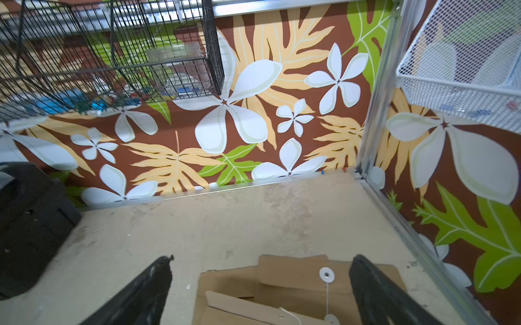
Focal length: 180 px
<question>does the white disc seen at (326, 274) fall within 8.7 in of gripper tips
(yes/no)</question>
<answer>no</answer>
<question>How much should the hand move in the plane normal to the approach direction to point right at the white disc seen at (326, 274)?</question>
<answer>4.5 in to the right, 8.5 in down</answer>
